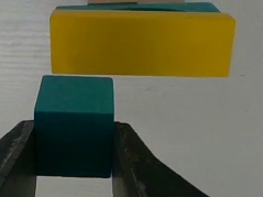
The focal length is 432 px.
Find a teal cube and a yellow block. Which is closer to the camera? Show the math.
Teal cube: at (74, 124), depth ≈ 13.4 cm
Yellow block: at (142, 43), depth ≈ 17.4 cm
Comparison: 13.4 < 17.4
Closer: teal cube
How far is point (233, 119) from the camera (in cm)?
28.6
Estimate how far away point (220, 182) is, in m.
0.306
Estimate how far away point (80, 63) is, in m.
0.178
